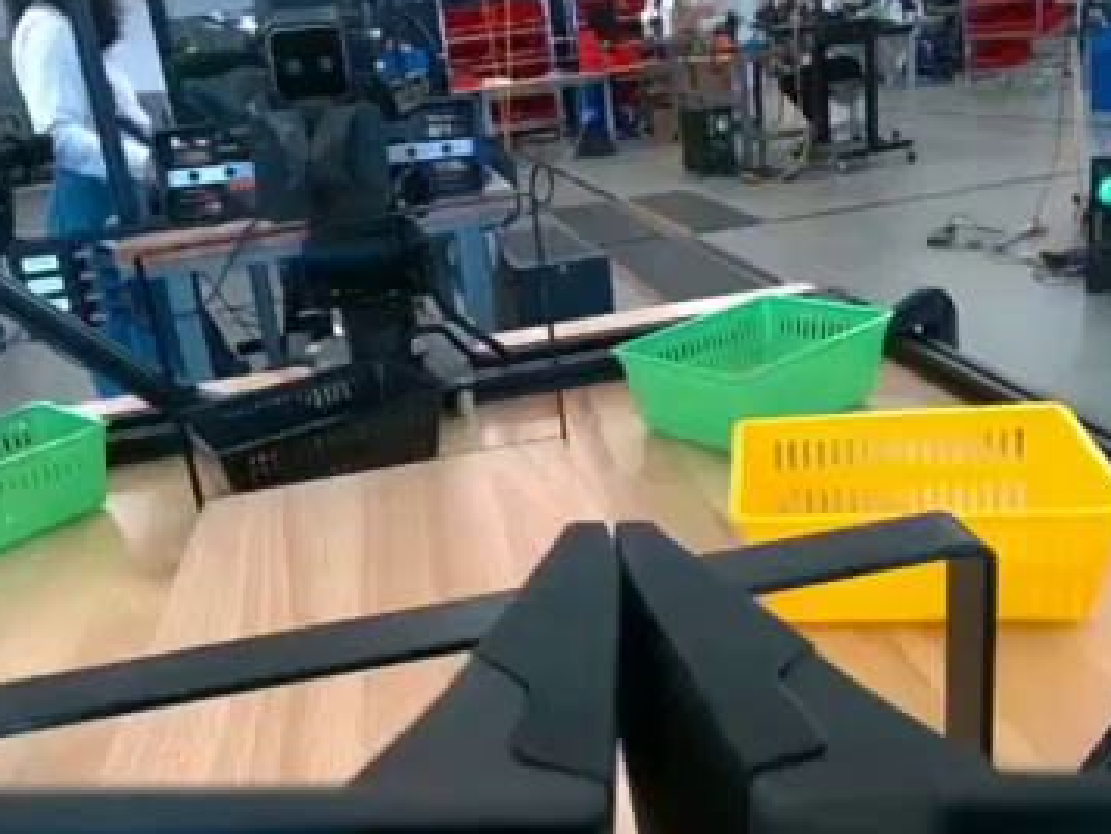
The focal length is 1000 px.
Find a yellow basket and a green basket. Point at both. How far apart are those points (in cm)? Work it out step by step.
Yellow basket: at (1003, 465), depth ≈ 47.5 cm
Green basket: at (801, 374), depth ≈ 61.8 cm
Offset across the image ≈ 7.4 cm
Depth offset = 61.8 - 47.5 = 14.3 cm
Distance = √(offset across the image² + depth offset²) = √(7.4² + 14.3²) = 16.1 cm
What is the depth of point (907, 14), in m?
4.311
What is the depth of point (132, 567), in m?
0.574
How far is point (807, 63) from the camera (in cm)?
432.2
